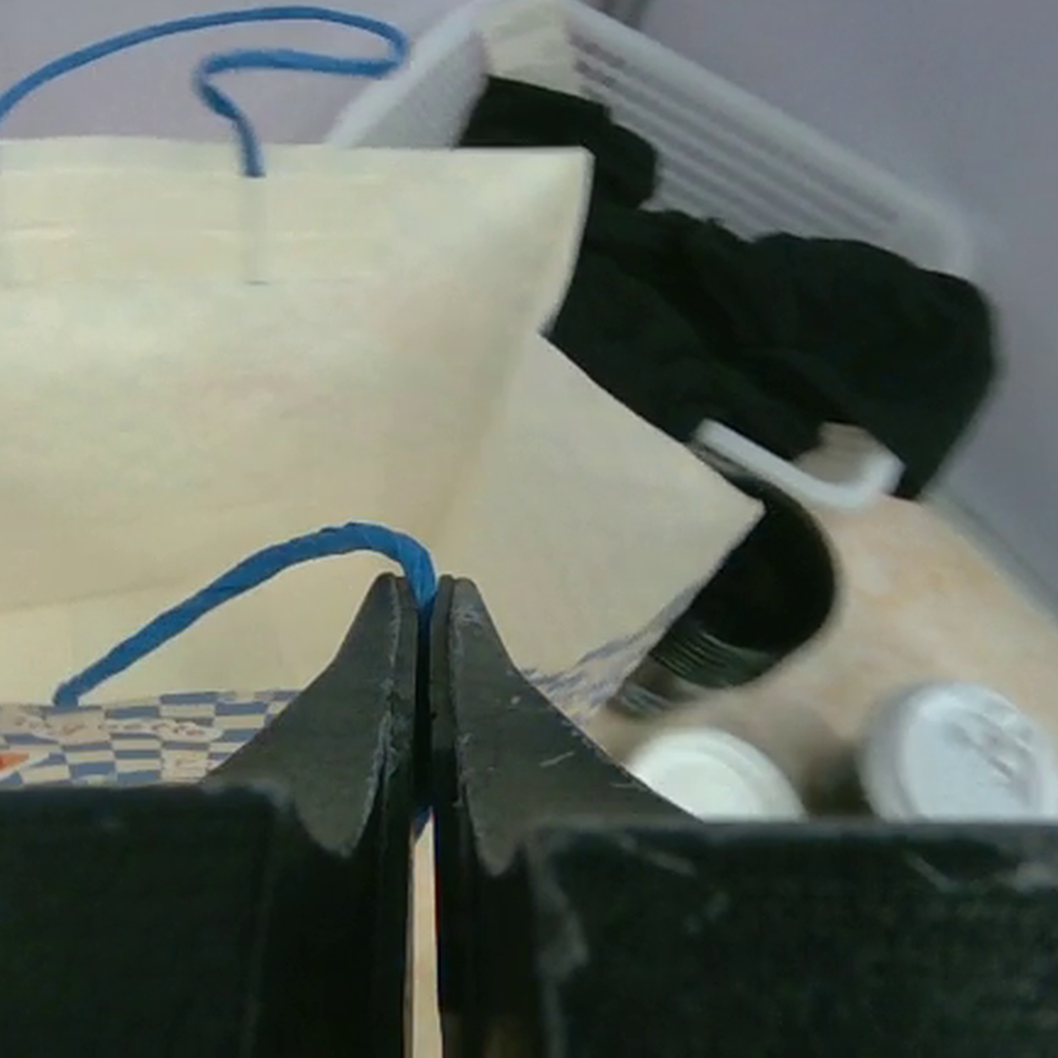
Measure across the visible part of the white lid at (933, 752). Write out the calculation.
Physical span ≈ 8.7 cm
Edges: (863, 752), (1054, 752)
Span in the image = 1054 - 863 = 191 px
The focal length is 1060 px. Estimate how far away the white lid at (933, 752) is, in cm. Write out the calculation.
Depth = focal length · physical span / span in the image = 1060 · 8.7 / 191 = 48.3 cm
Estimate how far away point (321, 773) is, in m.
0.081
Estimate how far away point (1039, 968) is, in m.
0.030
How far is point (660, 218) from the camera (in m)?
0.670
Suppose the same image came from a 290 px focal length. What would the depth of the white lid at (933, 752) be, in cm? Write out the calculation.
Depth = focal length · physical span / span in the image = 290 · 8.7 / 191 = 13.2 cm
